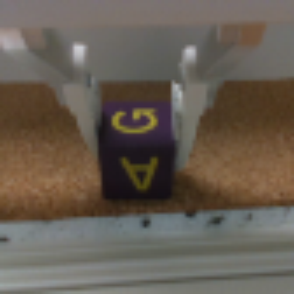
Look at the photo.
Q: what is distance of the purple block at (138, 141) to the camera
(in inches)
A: 6.4 inches
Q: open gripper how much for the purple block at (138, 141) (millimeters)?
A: 33 millimeters
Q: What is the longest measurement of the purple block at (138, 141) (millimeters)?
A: 47 millimeters
